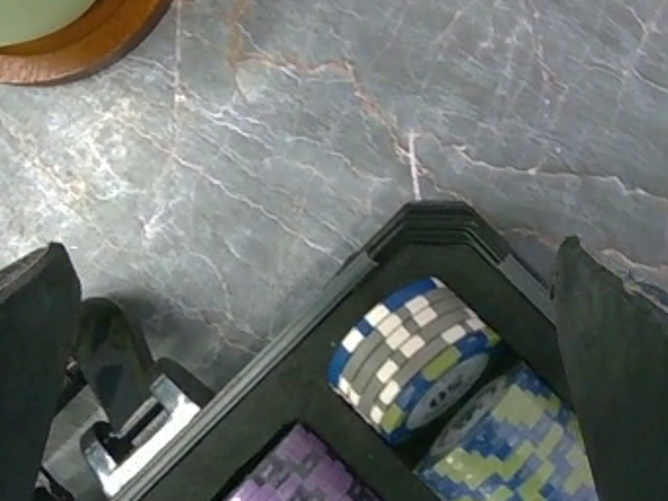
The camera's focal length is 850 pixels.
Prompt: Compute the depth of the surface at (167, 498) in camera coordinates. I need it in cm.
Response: Around 23.3 cm.

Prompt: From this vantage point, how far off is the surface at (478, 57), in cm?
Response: Around 26.0 cm.

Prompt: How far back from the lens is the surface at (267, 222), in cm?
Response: Around 27.4 cm.

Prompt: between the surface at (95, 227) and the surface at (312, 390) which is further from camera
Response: The surface at (95, 227).

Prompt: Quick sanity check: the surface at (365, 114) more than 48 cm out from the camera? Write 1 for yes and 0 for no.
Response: 0

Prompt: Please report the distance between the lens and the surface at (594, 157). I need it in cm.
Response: Around 25.9 cm.

